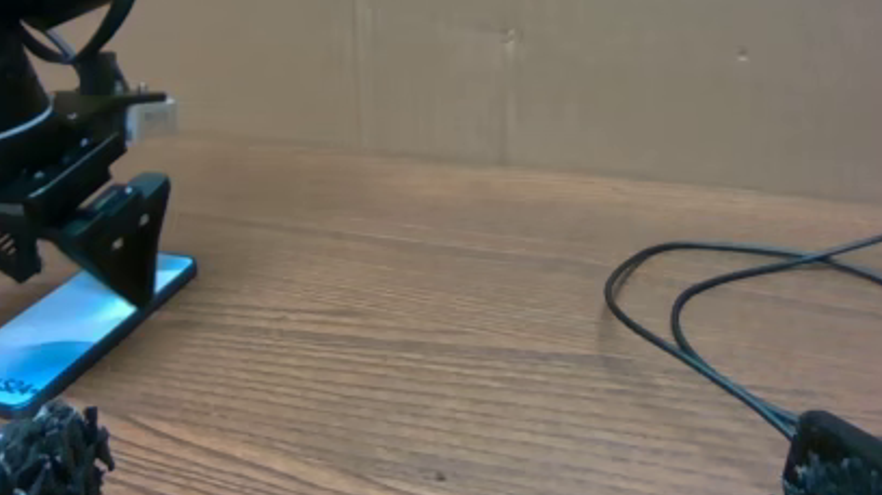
**Based on this wrist cam shot, is the phone left of where the TCP is now? (Y/N)**
Y

**depth from camera for the phone
I need it in centimetres. Reply in plain English.**
The distance between the lens and the phone is 39.6 cm.

